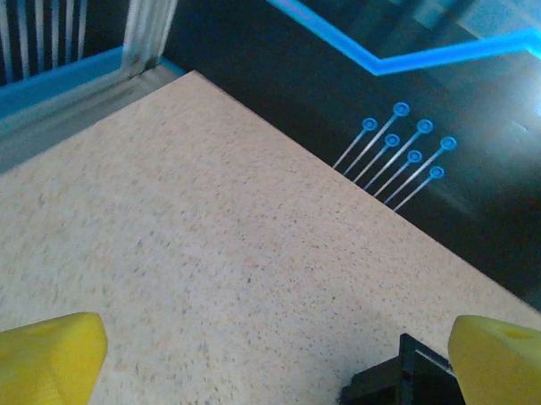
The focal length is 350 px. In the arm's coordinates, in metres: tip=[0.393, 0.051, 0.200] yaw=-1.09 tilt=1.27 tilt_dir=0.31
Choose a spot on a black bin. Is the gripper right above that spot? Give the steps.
Black bin: pixel (403, 389)
Going straight down, the gripper lands: below the image
Gap right in the image: about 0.158 m
Gap up in the image: about 0.032 m
Image right, in the arm's axes = (cos(yaw), sin(yaw)) = (cos(-1.09), sin(-1.09)) = (0.462, -0.887)
Image up, in the arm's axes = (-sin(yaw), cos(yaw)) = (0.887, 0.462)
Move = gap right * image right + gap up * image up = 0.158 * (0.462, -0.887) + 0.032 * (0.887, 0.462) = (0.101, -0.125) m
Goal = tip + move = (0.393, 0.051) + (0.101, -0.125) = (0.494, -0.074) m
Distance to move = sqrt(0.101^2 + (-0.125)^2) = 0.161 m
Lined up (within 0.02 m)? 0.161 >= 0.02, so no
